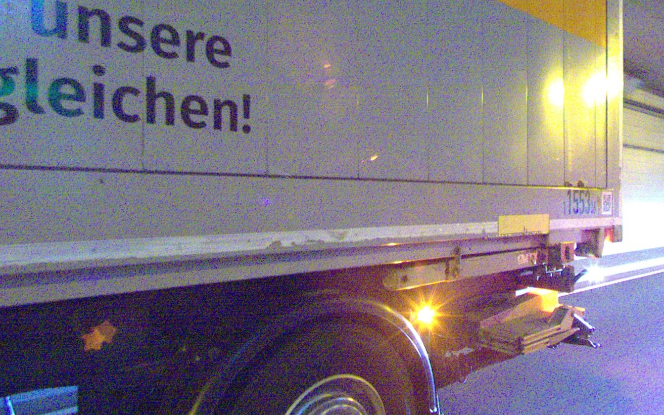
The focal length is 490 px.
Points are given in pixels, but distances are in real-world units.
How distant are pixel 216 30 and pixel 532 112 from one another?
1.83m

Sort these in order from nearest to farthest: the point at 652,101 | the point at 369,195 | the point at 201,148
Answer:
1. the point at 201,148
2. the point at 369,195
3. the point at 652,101

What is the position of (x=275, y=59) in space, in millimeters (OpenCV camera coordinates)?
(-185, -479, 1662)

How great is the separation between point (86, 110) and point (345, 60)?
857 mm

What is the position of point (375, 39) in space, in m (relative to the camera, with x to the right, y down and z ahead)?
(0.17, -0.61, 1.82)

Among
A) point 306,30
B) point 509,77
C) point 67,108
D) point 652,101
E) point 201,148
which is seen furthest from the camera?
point 652,101

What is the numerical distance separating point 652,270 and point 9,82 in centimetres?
1140

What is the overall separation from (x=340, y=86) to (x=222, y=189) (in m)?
0.64

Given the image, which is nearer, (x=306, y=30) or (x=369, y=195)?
(x=306, y=30)

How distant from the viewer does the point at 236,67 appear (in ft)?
5.24

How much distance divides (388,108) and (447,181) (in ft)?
1.77

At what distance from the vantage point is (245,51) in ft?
5.17

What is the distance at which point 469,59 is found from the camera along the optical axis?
2.36 meters

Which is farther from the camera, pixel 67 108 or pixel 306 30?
pixel 306 30

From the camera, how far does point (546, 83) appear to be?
9.09ft

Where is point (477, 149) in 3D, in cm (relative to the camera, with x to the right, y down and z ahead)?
(73, -28, 242)

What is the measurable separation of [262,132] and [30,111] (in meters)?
0.62

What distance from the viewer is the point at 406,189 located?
6.48ft

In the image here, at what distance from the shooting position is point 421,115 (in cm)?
218

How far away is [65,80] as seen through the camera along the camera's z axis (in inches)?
52.4

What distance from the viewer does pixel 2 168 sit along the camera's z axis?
1.26 meters

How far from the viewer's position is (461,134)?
7.74 ft

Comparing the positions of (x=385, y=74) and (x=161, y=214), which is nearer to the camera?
(x=161, y=214)
